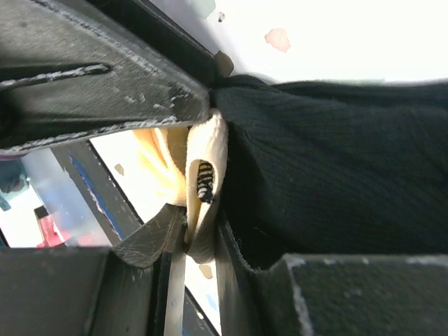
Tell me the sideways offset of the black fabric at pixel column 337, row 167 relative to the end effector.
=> right: 3.7 cm
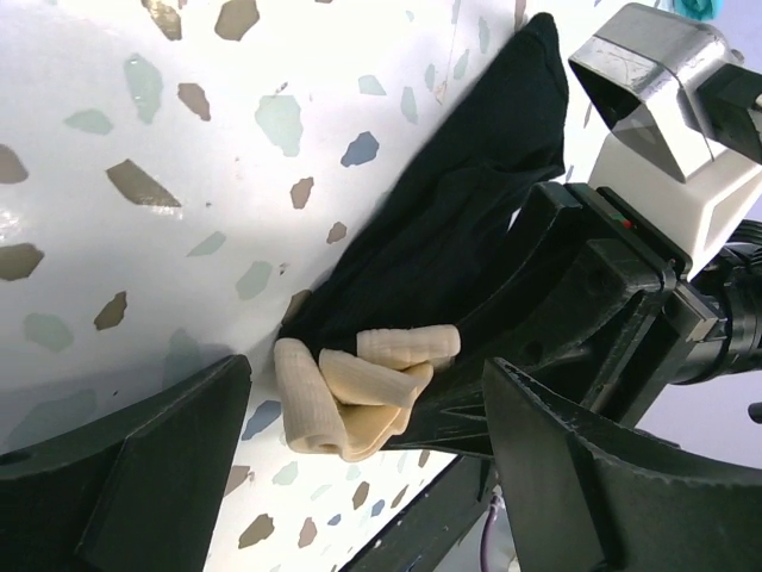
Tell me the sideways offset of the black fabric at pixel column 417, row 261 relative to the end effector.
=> right: 2.0 cm
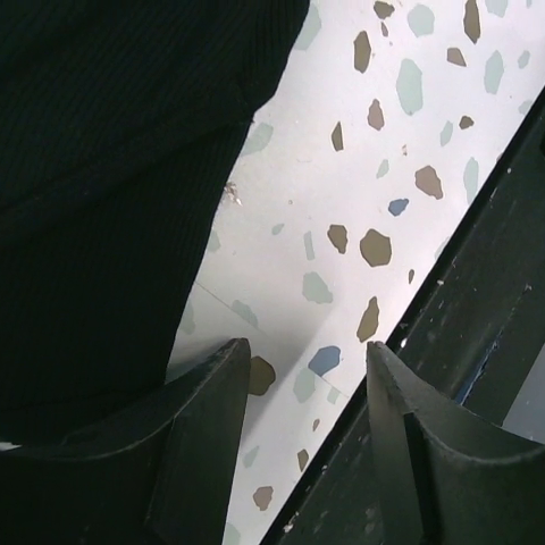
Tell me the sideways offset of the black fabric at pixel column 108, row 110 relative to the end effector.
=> left: 4.3 cm
